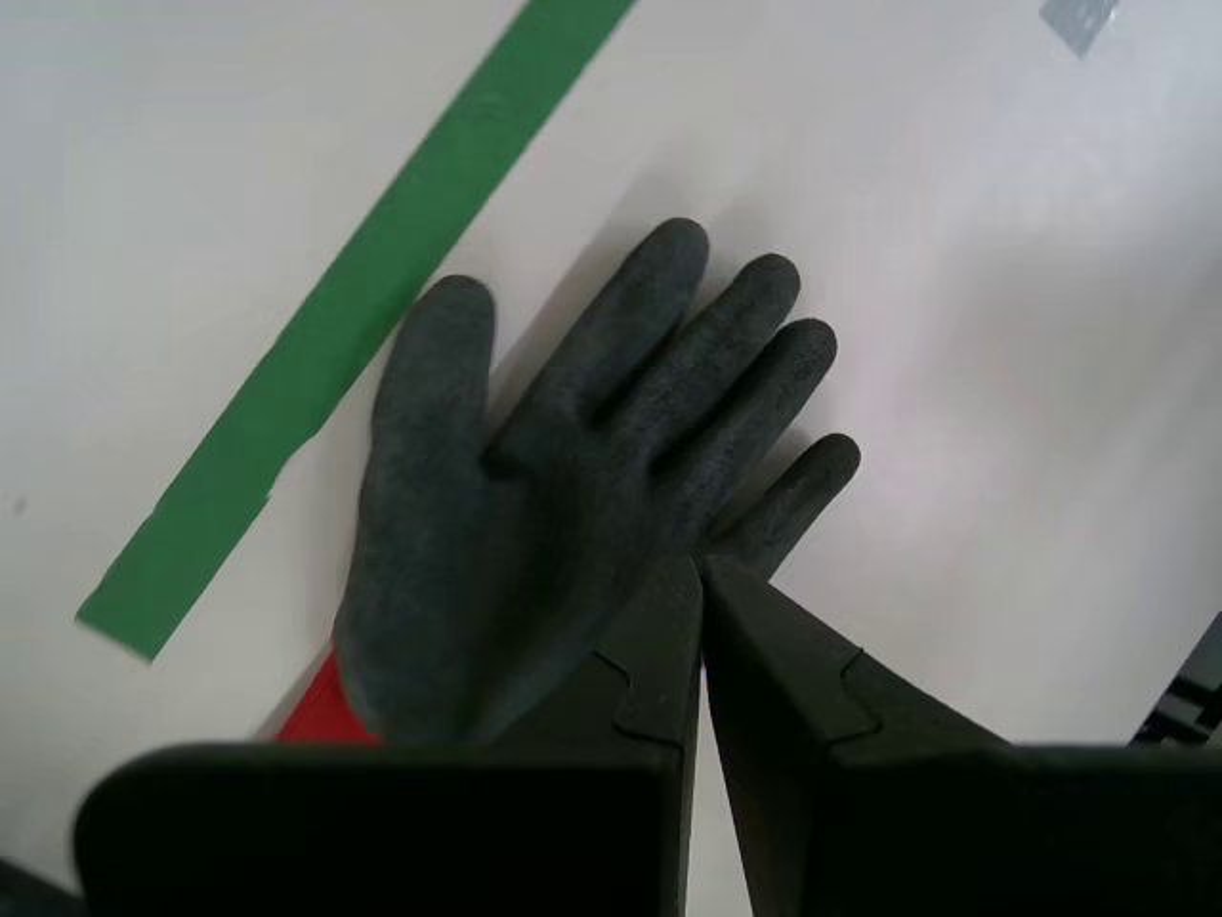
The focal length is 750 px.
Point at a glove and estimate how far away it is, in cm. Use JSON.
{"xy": [554, 497], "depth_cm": 21.8}
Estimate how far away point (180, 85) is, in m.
0.210
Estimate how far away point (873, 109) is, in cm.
24.5
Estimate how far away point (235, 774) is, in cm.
3.3
